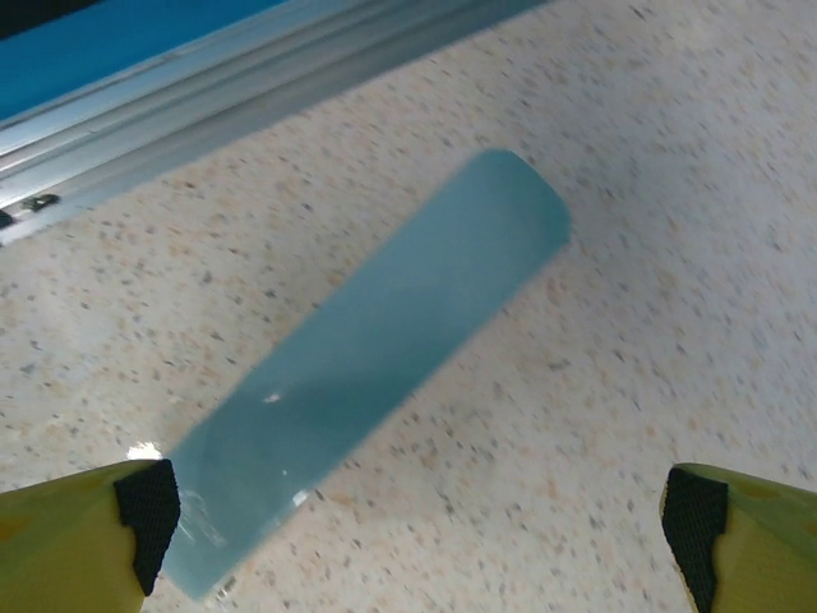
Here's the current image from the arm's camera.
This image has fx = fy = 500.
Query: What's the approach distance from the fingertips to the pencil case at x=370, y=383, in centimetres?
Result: 7.9 centimetres
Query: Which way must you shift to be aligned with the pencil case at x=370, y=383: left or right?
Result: Left
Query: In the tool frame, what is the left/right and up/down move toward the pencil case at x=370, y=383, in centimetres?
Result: Left 1.6 centimetres / down 3.3 centimetres
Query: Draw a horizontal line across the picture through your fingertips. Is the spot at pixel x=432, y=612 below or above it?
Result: Below
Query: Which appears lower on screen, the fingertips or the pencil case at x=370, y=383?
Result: The fingertips
